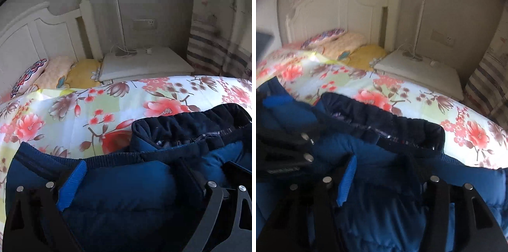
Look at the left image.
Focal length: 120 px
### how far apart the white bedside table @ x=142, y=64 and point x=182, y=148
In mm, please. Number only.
607

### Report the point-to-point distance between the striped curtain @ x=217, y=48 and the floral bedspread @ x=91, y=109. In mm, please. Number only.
760

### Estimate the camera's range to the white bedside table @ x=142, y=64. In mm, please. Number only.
596

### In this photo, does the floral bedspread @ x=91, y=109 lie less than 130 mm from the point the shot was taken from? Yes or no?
No.

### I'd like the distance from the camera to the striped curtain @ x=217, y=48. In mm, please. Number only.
430

